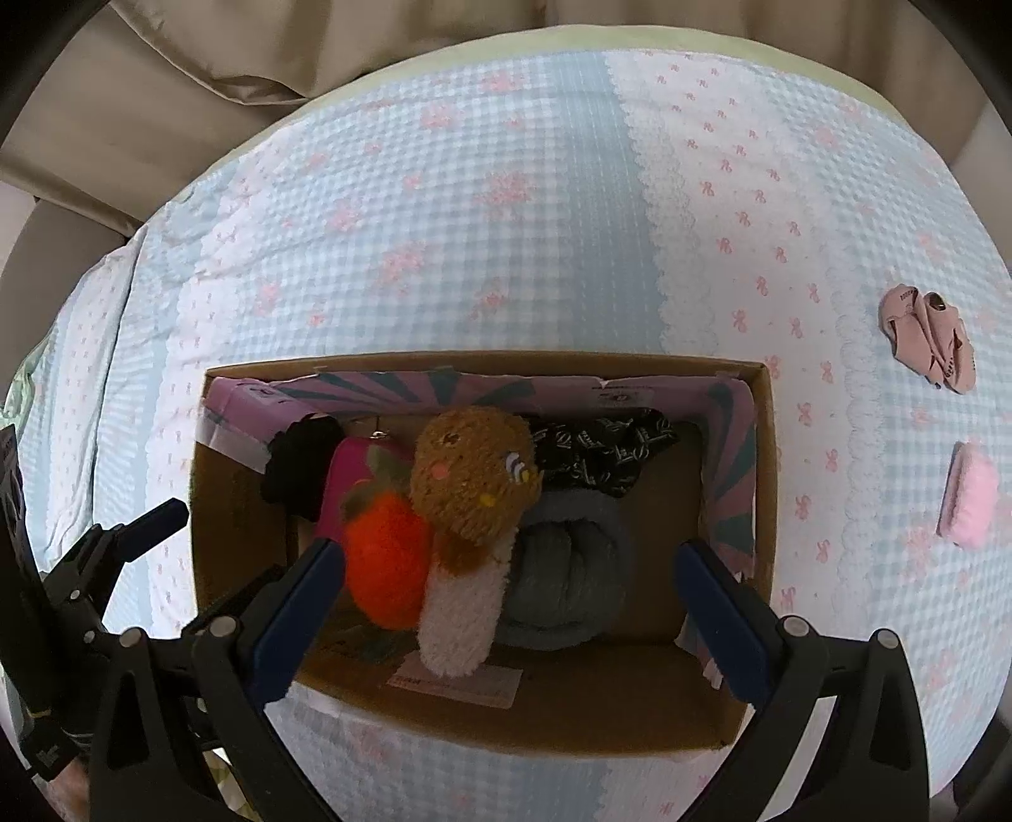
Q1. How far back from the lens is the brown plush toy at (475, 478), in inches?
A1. 6.2in

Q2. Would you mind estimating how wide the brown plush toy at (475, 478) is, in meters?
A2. 0.057m

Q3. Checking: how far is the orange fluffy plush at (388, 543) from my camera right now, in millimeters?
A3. 168mm

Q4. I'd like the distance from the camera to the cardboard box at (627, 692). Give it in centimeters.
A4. 15.8cm

